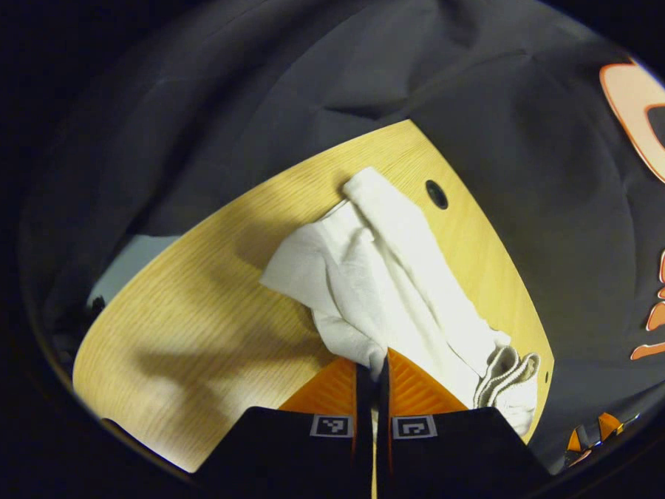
Question: Between pixel column 362, row 421 and pixel column 482, row 100, what's closest to the camera?
Answer: Pixel column 362, row 421

Question: Between pixel column 514, row 150 and pixel column 291, row 191, what's closest to the camera?
Answer: Pixel column 291, row 191

Question: Between pixel column 482, row 208 and pixel column 377, row 133, what's closest to the camera?
Answer: Pixel column 377, row 133

